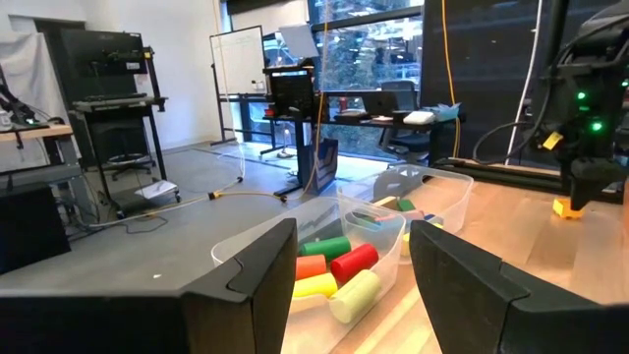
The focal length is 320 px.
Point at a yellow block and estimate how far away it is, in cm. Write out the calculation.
Position in the image: (352, 300)
Edge pixels: (334, 316), (379, 277)
Size in the image = sqrt((379 - 334)^2 + (316 - 277)^2) = 60 px
Real size ≈ 6.5 cm
Depth = focal length * real size / size in the image = 320 * 6.5 / 60 = 34.7 cm
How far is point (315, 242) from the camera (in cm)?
41.9
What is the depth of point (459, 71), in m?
2.83
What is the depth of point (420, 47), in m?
3.08
